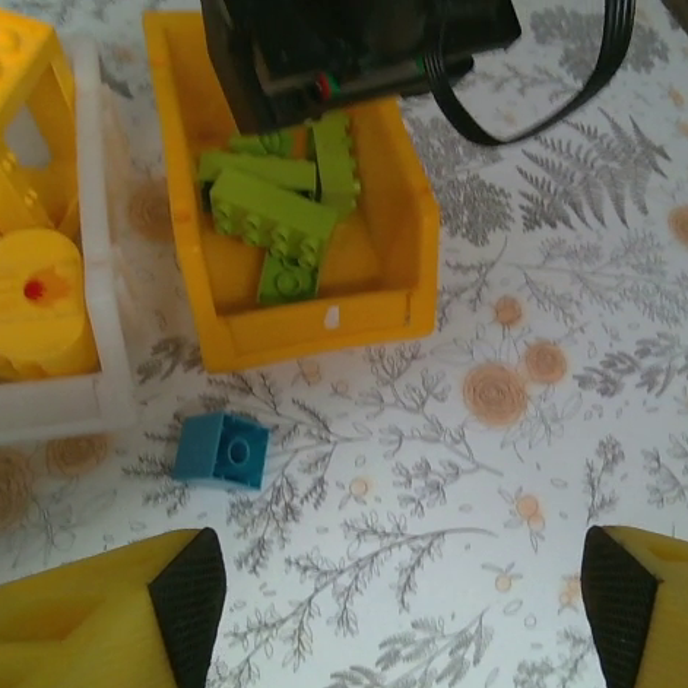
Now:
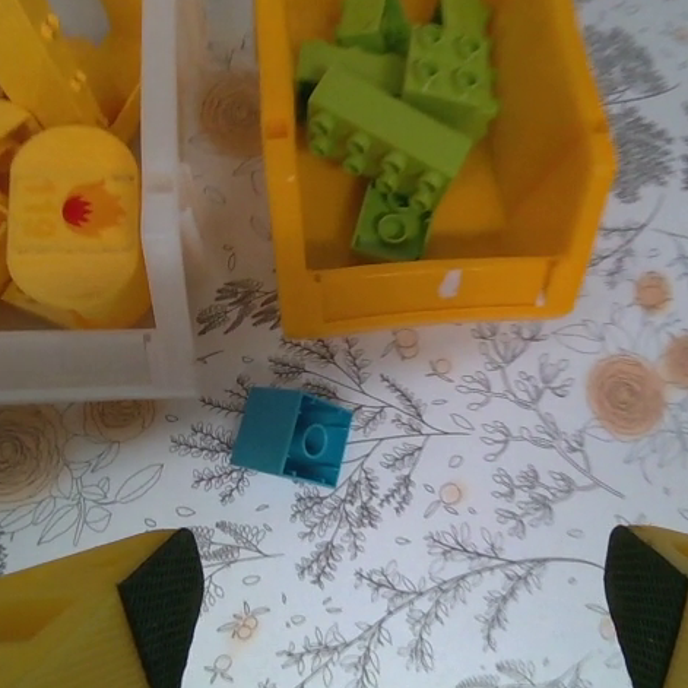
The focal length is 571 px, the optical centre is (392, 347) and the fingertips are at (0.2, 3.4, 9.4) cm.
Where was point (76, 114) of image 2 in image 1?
[30, 222]
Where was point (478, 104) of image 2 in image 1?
[343, 185]
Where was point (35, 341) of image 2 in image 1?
[5, 392]
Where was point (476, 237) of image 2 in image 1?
[359, 284]
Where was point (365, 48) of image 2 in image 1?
[252, 153]
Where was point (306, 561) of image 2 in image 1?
[242, 555]
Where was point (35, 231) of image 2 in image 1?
[3, 307]
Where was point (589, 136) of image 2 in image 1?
[418, 198]
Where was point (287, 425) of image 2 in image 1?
[213, 439]
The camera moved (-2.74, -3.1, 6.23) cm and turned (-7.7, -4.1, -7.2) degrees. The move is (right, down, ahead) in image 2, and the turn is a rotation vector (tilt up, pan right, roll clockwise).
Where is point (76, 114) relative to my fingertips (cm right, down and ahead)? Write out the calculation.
Same point in image 1: (30, 222)
Lens distortion: too large to triangulate
Depth by eye ≈ 20.1 cm
Right of the camera ≈ -11.3 cm
Down from the camera ≈ -8.3 cm
Offset = (right, down, depth) - fingertips = (-11.3, -8.3, 20.1) - (0.2, 3.4, 9.4) = (-11.5, -11.7, 10.7) cm
Would the fingertips close on that exact spot? no
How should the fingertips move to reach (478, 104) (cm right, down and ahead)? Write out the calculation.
Same point in image 1: (343, 185)
Lens distortion: small
Corrected for the turn = (343, 185) rotated by (7.7, 4.1, 7.2) degrees = (409, 96)
Disparity in x = 409 - 478 = -69 px
Pixels from centre = 409 - 392 = 17 px
Depth = (focal length · move right - pixels from centre · move ahead) / disparity = (571 · (-2.74) - 17 · 6.23) / (-69) = (-1564.54 - 105.91) / (-69) = -1670.45 / (-69) = 24.2 cm
Right of the camera = (x - centre x) · depth / focal length = (478 - 392) · 24.2 / 571 = 3.6 cm
Down from the camera = (y - centre y) · depth / focal length = (104 - 347) · 24.2 / 571 = -10.3 cm
Offset = (right, down, depth) - fingertips = (3.6, -10.3, 24.2) - (0.2, 3.4, 9.4) = (3.4, -13.7, 14.8) cm
Would the fingertips close on that exact spot? no
